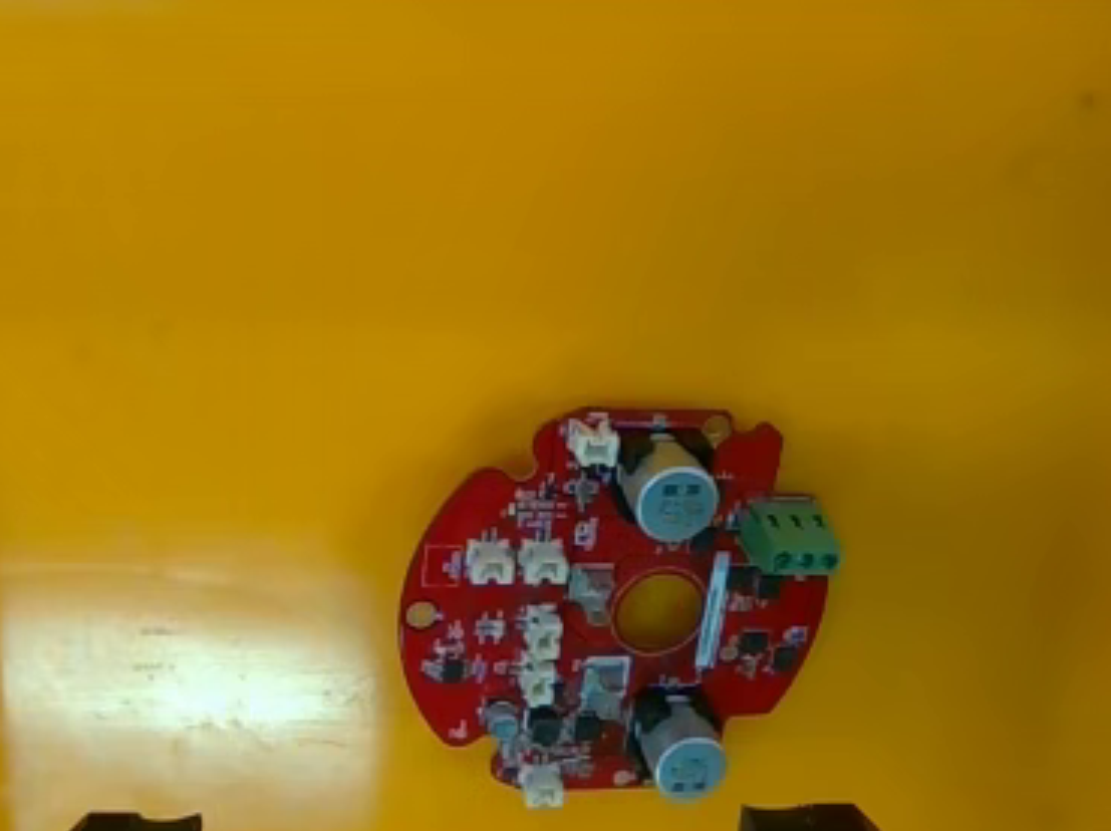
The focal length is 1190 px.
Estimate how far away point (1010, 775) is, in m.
0.272
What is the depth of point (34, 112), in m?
0.217
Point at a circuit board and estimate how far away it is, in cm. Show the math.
Location: (621, 600)
Edge pixels: (495, 753), (744, 431)
Apparent span = √((744 − 495)² + (753 − 431)²) = 407 px
Real span ≈ 8.6 cm
Depth = focal length × real span ÷ apparent span = 1190 × 8.6 ÷ 407 = 25.1 cm
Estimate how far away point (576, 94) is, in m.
0.218
